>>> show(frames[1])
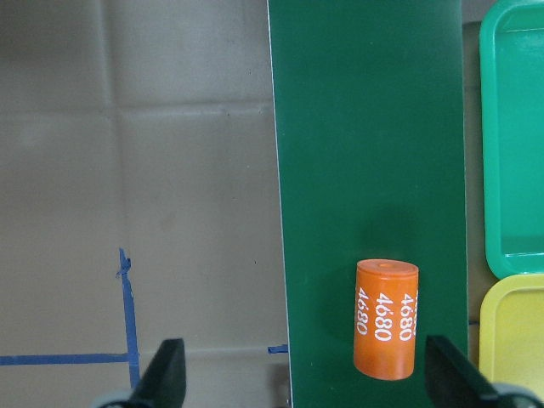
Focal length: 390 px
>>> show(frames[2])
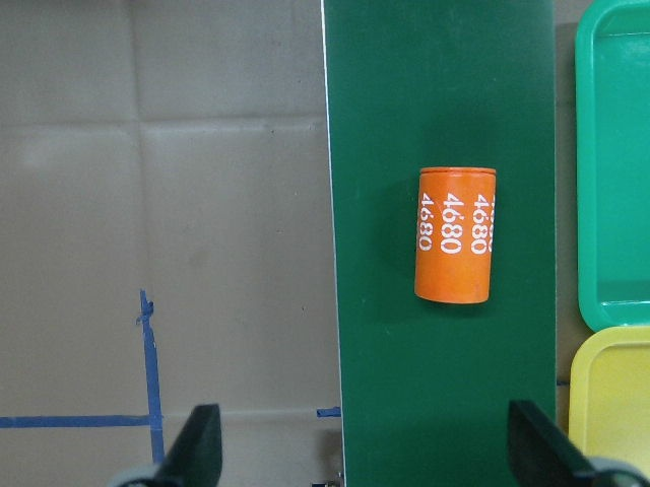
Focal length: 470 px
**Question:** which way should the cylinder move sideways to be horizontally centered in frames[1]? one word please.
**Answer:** left

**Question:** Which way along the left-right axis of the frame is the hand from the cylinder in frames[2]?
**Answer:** left

